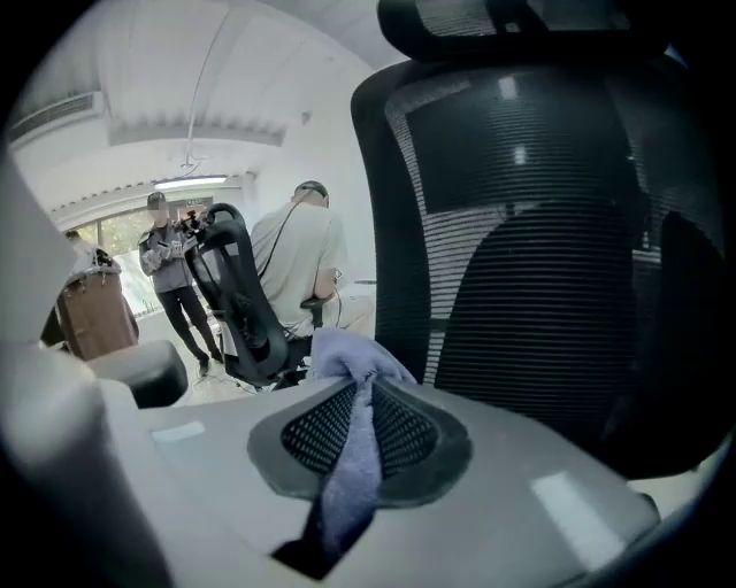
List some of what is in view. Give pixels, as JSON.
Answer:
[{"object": "blue-violet cloth", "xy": [347, 459]}]

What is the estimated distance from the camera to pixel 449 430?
0.158 feet

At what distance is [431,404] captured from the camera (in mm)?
67

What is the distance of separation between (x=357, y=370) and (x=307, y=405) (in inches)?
1.72

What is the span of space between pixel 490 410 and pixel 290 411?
0.083 metres

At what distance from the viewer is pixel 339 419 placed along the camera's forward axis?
0.085m

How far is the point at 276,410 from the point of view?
58mm

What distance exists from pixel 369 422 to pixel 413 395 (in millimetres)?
42

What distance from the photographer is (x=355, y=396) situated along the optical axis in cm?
10.1

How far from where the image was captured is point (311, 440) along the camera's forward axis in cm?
6.2

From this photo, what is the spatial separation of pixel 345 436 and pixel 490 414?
85 mm

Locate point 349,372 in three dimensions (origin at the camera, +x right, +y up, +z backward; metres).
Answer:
(-0.012, -0.055, -0.107)

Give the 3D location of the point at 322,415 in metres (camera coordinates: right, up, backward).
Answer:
(-0.021, -0.060, -0.071)

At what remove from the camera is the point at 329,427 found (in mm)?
75

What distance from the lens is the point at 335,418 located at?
0.081 m
